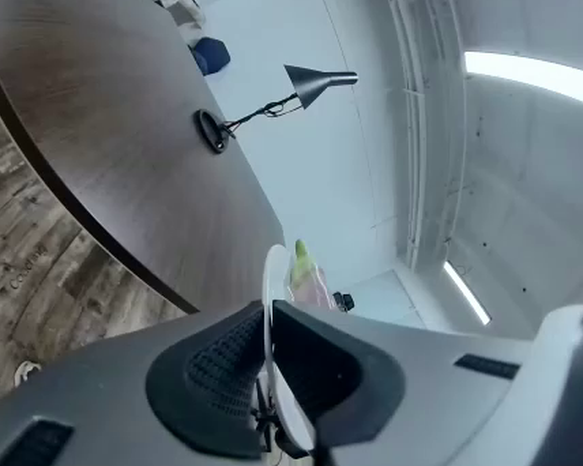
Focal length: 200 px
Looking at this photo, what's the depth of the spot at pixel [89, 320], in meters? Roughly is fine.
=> 0.60 meters
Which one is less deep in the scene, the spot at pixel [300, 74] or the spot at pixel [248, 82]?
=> the spot at pixel [300, 74]
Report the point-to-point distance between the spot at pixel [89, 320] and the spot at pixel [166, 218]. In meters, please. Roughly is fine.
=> 0.83 meters
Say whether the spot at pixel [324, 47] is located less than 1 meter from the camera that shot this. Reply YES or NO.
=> NO
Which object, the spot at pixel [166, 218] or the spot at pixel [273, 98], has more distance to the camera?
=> the spot at pixel [273, 98]
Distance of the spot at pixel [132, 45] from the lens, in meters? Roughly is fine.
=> 0.23 meters
